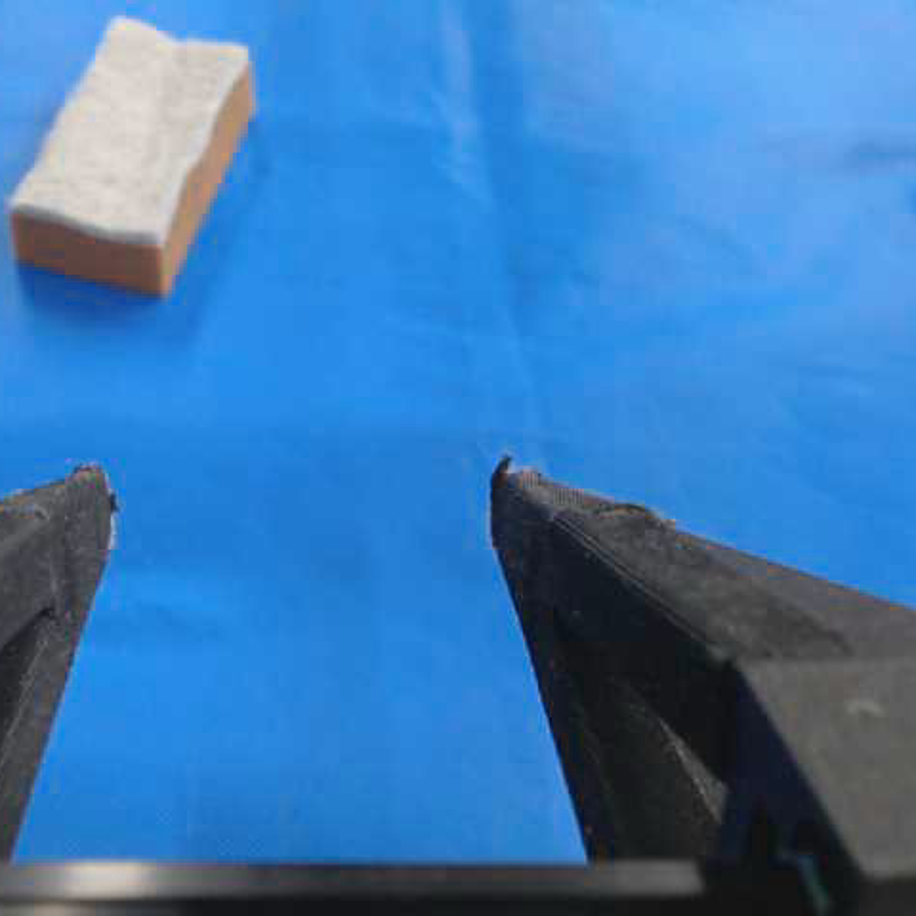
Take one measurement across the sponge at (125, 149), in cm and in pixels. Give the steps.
Actual size ≈ 6.1 cm
Edge pixels: (57, 118), (215, 192)
Size in pixels = √((215 - 57)² + (192 - 118)²) = 174 px
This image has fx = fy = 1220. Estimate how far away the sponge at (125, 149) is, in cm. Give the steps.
Depth = focal length · actual size / size in pixels = 1220 · 6.1 / 174 = 42.8 cm
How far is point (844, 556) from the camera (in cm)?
37.3
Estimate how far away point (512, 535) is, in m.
0.154
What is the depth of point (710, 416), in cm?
40.3
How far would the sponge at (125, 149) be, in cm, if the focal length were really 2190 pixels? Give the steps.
Depth = focal length · actual size / size in pixels = 2190 · 6.1 / 174 = 76.8 cm
